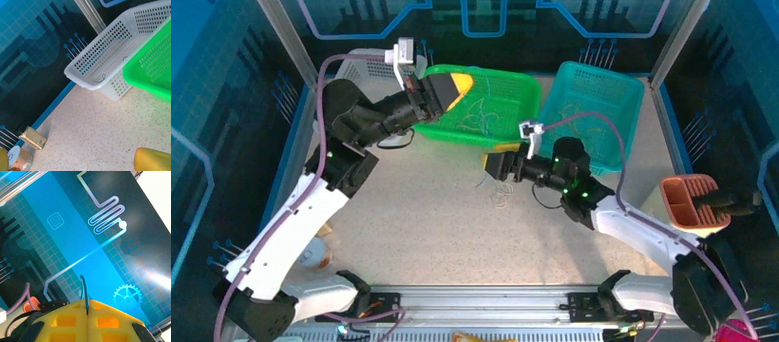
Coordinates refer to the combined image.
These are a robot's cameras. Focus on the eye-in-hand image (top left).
Query: From this photo, how wide is the gold box at [33, 137], in mm? No need to be exact.
Result: I'd estimate 49 millimeters.
Query: the depth at the cup at [19, 160], in mm? No need to be exact.
Result: Its depth is about 509 millimeters.
Query: farther from camera: the white basket at [118, 47] or the gold box at [33, 137]?
Result: the white basket
